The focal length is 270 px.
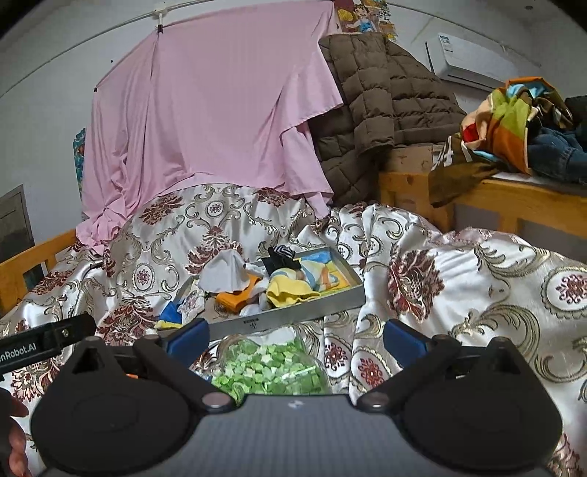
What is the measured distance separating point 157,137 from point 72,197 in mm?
608

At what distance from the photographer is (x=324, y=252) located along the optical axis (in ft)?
2.145

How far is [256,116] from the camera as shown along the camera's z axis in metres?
1.088

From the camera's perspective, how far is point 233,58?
1.008m

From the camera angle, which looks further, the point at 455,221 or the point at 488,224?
the point at 455,221

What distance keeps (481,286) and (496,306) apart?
0.123 feet

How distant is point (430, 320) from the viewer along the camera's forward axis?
13.25 inches

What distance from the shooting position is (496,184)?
1.216 feet

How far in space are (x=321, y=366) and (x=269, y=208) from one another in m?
0.585

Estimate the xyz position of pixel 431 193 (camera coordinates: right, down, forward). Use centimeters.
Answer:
(30.0, -13.9, 54.0)

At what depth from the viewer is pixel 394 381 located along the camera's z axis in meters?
0.063

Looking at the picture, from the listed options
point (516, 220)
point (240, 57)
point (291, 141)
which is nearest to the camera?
point (516, 220)

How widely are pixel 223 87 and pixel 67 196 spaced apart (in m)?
1.008

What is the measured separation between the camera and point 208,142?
106.6cm

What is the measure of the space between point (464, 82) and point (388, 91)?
1148 mm

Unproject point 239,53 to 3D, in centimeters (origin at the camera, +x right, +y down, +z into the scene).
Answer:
(-26.8, -95.5, 100.5)

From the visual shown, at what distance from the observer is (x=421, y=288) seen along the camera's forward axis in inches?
15.54

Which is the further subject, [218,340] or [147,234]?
[147,234]

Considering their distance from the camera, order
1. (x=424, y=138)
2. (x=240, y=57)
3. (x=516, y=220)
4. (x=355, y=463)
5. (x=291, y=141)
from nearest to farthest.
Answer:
1. (x=355, y=463)
2. (x=516, y=220)
3. (x=424, y=138)
4. (x=291, y=141)
5. (x=240, y=57)

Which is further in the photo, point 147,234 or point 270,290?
point 147,234

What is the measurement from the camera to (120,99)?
0.958 metres

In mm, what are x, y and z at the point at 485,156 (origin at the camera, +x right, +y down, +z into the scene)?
(353, -186, 396)

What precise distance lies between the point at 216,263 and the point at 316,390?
328 millimetres
